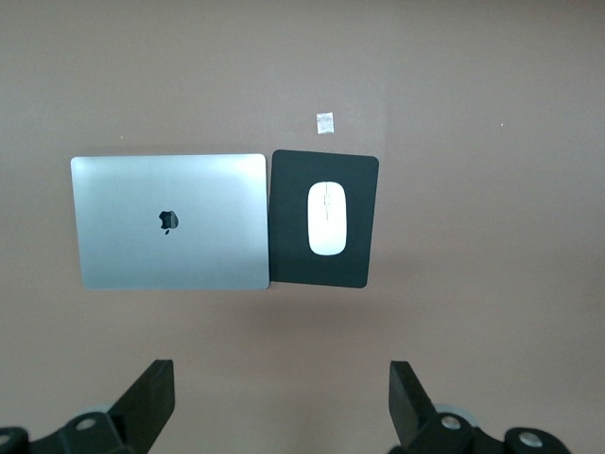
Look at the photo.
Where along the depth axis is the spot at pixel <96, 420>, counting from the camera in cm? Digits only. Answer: 10.9
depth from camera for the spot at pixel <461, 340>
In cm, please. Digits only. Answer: 59.6
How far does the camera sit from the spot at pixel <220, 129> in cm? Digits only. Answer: 55.8
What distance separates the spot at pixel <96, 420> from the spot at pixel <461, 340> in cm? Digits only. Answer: 59.4
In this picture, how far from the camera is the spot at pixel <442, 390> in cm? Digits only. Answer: 60.9
